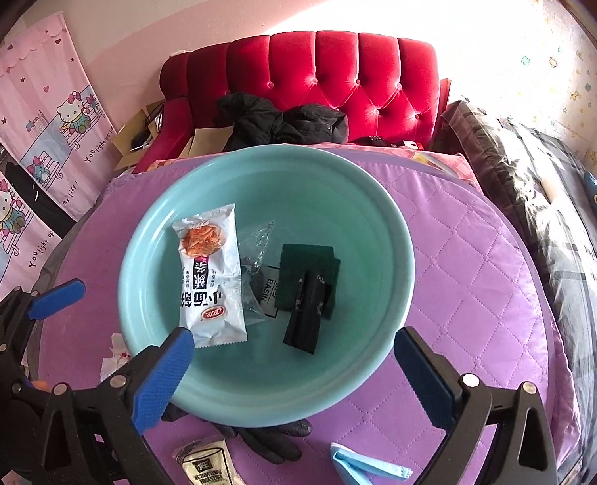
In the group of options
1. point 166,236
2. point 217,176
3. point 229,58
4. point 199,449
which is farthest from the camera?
point 229,58

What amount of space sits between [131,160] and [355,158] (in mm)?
1054

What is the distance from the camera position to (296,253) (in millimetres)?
264

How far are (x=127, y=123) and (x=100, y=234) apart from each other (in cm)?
102.2

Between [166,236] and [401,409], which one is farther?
[166,236]

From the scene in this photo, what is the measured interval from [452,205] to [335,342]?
257mm

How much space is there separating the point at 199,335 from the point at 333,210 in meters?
0.186

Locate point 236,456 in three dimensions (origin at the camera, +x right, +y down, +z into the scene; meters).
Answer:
(-0.064, 0.219, 0.172)

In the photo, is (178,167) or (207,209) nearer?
(207,209)

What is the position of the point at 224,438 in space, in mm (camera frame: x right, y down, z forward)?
(-77, 203, 184)

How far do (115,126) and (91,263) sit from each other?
1.411 meters

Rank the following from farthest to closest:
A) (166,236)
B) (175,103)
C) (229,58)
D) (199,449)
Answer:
(175,103), (229,58), (166,236), (199,449)

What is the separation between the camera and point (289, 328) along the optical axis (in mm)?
222

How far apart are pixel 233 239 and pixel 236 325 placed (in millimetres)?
83

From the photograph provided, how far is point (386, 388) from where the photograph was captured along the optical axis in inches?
7.78

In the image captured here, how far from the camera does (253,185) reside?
283 mm

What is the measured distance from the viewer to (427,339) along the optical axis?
216 millimetres

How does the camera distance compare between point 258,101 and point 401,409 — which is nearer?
point 401,409

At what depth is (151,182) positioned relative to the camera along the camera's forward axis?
399 millimetres

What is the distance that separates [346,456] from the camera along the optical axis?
137 millimetres

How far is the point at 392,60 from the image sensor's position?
72.7cm

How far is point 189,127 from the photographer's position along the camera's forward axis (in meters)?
0.947

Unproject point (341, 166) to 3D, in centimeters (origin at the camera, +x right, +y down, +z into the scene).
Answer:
(4.4, -7.8, 23.7)
